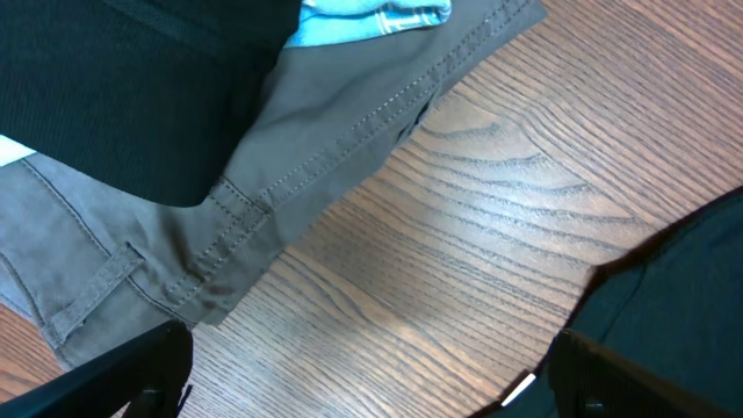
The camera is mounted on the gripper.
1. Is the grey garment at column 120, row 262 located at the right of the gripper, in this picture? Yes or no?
No.
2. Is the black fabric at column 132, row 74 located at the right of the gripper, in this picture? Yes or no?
No.
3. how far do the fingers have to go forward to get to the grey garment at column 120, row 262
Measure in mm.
54mm.
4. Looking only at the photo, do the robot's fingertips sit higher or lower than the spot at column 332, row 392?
Higher.
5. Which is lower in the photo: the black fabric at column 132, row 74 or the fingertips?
The fingertips.
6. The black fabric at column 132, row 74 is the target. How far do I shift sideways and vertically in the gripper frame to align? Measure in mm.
Left 71mm / up 59mm.
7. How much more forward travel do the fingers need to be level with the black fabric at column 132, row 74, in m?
0.047m.
